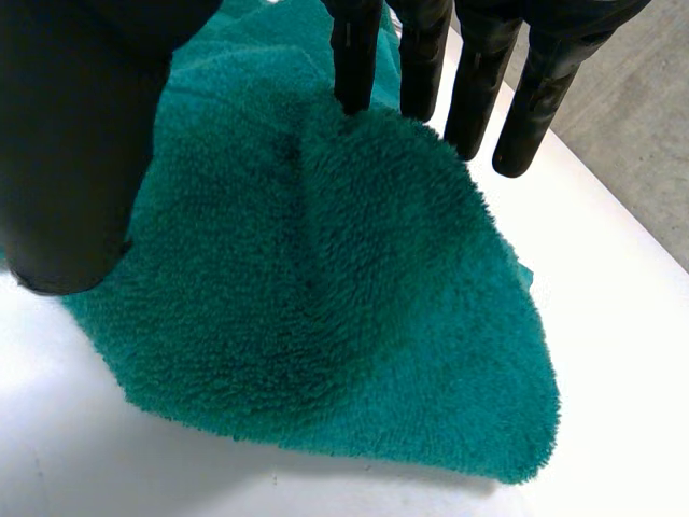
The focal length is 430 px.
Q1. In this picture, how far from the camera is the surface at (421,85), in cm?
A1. Roughly 14.5 cm.

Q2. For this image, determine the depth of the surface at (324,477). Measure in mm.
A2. Roughly 150 mm.

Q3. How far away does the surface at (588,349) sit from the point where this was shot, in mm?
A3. Roughly 293 mm.

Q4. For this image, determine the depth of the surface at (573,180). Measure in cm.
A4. Roughly 54.3 cm.

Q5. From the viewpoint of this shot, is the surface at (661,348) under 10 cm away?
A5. No.

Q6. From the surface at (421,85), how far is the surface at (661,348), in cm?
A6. Roughly 35.1 cm.

